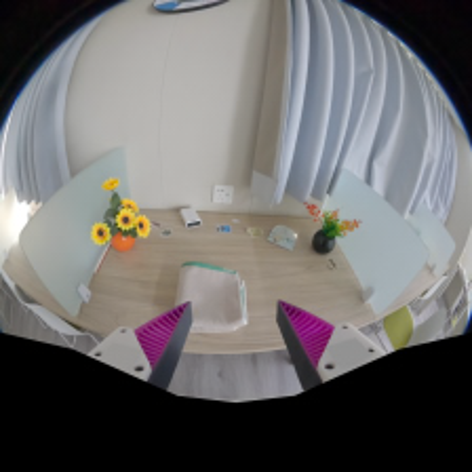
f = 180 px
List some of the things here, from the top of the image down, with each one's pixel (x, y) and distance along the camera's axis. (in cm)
yellow sunflower: [110, 184], 43.6 cm
white wall socket: [220, 192], 79.8 cm
yellow sunflower: [127, 203], 52.3 cm
white box: [190, 218], 75.6 cm
yellow sunflower: [125, 220], 48.2 cm
yellow sunflower: [142, 224], 53.2 cm
yellow sunflower: [100, 232], 43.6 cm
black vase: [321, 243], 69.3 cm
orange vase: [121, 243], 54.7 cm
frosted glass partition: [386, 253], 47.1 cm
folded beige cloth: [218, 296], 45.7 cm

